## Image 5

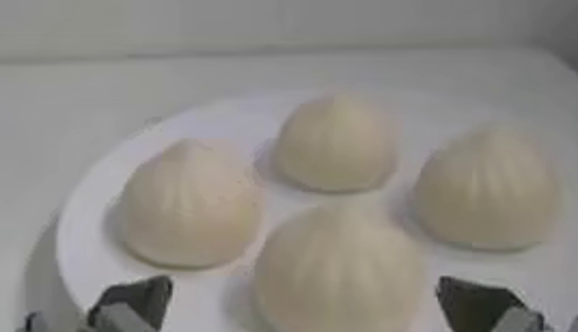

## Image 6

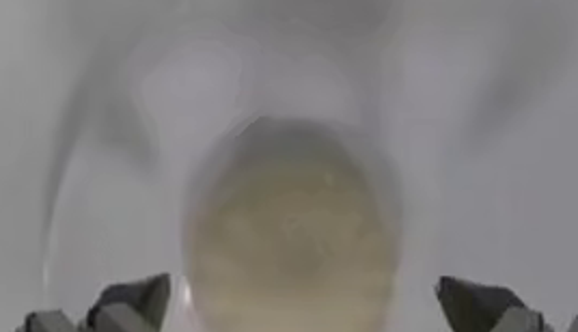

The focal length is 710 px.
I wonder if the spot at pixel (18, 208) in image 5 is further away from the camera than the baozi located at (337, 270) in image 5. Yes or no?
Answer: Yes
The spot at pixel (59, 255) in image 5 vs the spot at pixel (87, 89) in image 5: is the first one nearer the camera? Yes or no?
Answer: Yes
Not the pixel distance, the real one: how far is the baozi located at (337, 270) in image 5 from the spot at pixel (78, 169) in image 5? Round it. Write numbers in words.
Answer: Twenty-six centimetres
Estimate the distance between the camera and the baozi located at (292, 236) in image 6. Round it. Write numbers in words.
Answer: Twenty-eight centimetres
